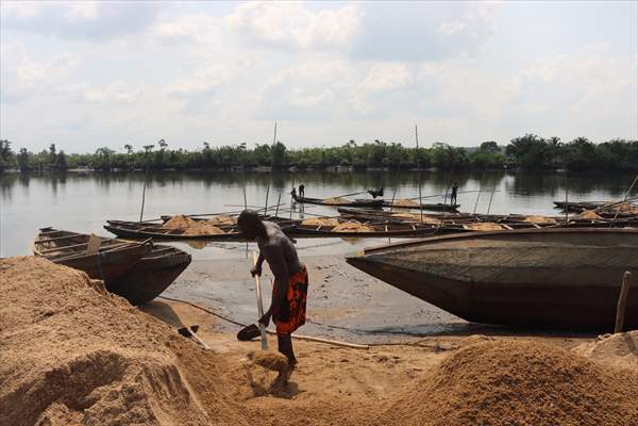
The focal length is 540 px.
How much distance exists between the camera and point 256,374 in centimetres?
464

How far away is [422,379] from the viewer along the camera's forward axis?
4.14 m

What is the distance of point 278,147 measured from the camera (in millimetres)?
66438

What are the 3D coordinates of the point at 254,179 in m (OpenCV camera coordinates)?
(-6.64, -3.46, 56.16)

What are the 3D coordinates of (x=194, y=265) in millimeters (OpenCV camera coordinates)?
(-2807, 1182, 12227)

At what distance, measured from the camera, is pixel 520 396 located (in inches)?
133

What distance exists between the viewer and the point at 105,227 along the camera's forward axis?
56.4ft

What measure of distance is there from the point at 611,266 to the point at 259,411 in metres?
4.84

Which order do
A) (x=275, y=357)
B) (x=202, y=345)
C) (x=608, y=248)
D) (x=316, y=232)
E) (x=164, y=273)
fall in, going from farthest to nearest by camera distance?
(x=316, y=232)
(x=164, y=273)
(x=608, y=248)
(x=202, y=345)
(x=275, y=357)

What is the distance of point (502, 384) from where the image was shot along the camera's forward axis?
3.45 meters

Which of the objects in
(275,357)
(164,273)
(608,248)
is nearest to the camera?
(275,357)

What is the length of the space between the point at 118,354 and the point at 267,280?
7.04 meters

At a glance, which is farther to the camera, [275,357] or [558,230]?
[558,230]

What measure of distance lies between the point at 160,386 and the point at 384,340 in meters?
4.12

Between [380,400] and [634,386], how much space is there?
1.77m

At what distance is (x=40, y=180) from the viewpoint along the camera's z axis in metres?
60.3

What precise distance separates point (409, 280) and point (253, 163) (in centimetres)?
6250

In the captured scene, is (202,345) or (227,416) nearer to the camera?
(227,416)

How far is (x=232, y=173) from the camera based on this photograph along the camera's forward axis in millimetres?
67250

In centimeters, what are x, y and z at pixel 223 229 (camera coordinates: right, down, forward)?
(-287, 50, 1641)

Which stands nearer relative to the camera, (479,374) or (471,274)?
(479,374)

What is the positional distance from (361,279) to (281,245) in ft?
19.7

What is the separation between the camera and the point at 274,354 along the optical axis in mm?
4582
